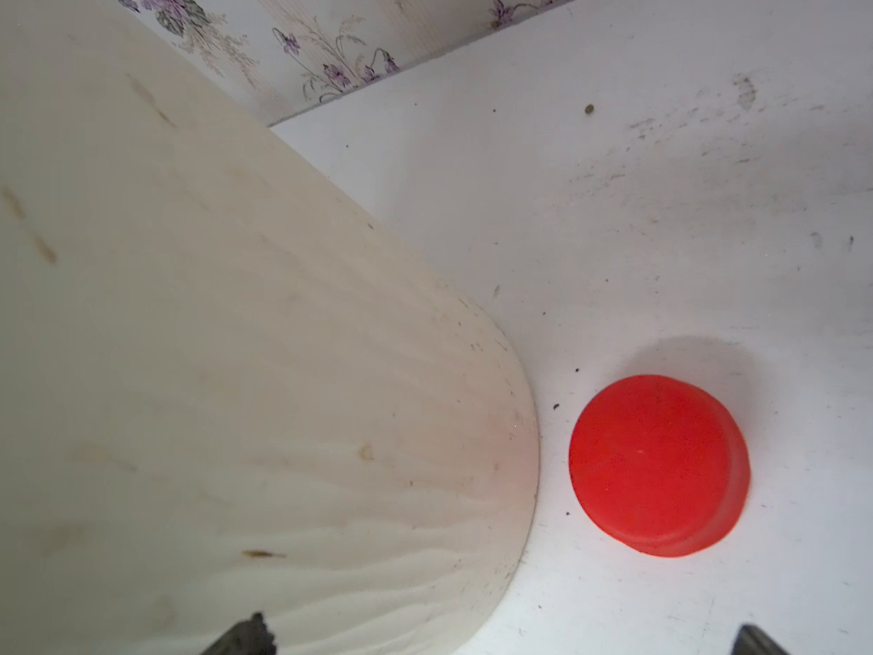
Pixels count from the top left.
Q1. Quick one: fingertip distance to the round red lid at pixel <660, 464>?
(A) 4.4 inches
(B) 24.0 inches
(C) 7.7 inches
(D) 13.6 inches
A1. A

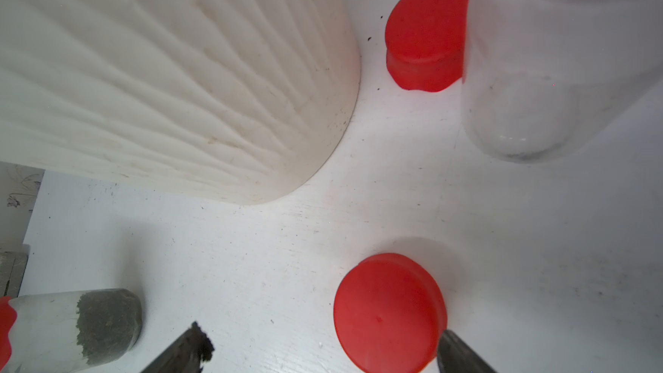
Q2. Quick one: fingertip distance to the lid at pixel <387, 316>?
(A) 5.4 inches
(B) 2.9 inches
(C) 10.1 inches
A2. B

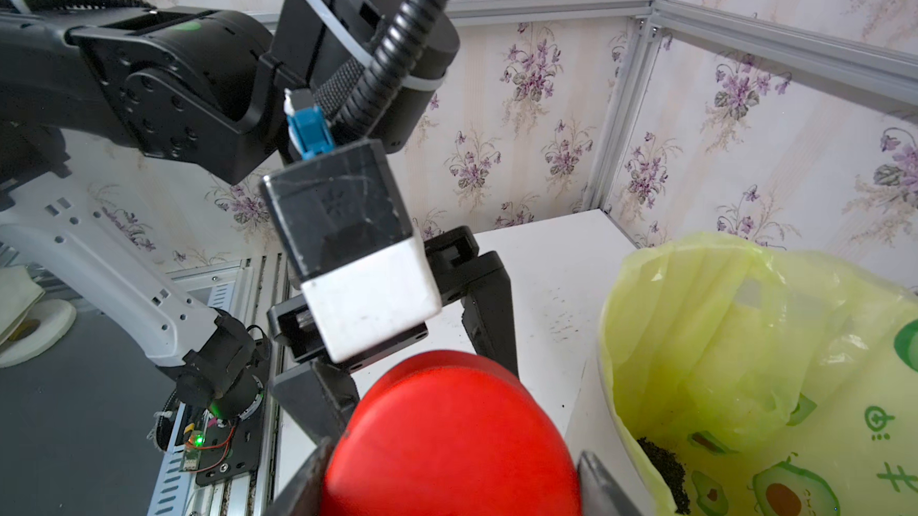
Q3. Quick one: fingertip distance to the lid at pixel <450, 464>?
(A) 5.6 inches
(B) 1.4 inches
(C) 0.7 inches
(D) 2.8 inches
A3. C

